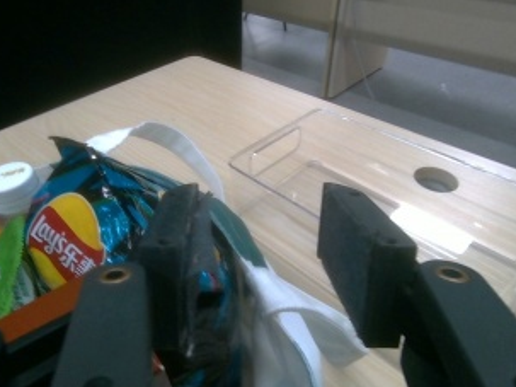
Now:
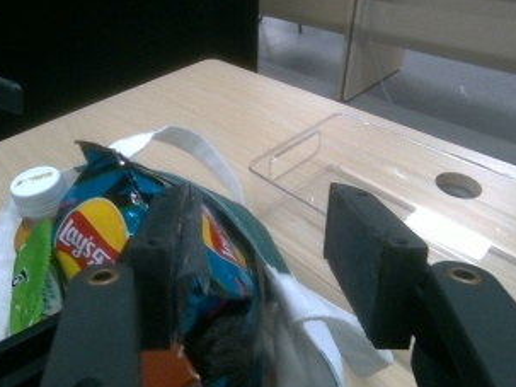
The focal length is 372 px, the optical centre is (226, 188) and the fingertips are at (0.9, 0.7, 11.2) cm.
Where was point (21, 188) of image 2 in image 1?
out of view
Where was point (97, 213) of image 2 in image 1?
[69, 209]
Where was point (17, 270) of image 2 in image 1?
out of view
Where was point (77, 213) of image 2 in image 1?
[49, 209]
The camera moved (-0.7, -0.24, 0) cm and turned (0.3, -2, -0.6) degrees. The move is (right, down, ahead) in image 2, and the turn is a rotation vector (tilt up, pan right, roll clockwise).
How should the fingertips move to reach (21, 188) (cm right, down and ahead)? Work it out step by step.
Same point in image 1: out of view, so can't triangulate
Depth by eye ≈ 21.4 cm
Right of the camera = (x − centre x) × depth ÷ focal length = (21 − 226) × 21.4 ÷ 372 = -11.8 cm
Down from the camera = (y − centre y) × depth ÷ focal length = (188 − 188) × 21.4 ÷ 372 = 0.0 cm
From the fingertips = (right, down, depth) − fingertips = (-11.8, 0.0, 21.4) − (0.9, 0.7, 11.2) = (-12.7, -0.7, 10.2) cm
Is that point where the fingertips would close? no
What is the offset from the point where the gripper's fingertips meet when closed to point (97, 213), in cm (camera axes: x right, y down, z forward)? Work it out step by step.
Same point in image 1: (69, 209)
Lens distortion: small, but the parallax is too slight for a reliable depth
Depth by eye ≈ 19.4 cm
Right of the camera = (x − centre x) × depth ÷ focal length = (97 − 226) × 19.4 ÷ 372 = -6.7 cm
Down from the camera = (y − centre y) × depth ÷ focal length = (213 − 188) × 19.4 ÷ 372 = 1.3 cm
From the fingertips = (right, down, depth) − fingertips = (-6.7, 1.3, 19.4) − (0.9, 0.7, 11.2) = (-7.6, 0.6, 8.2) cm
Is that point where the fingertips would close? no
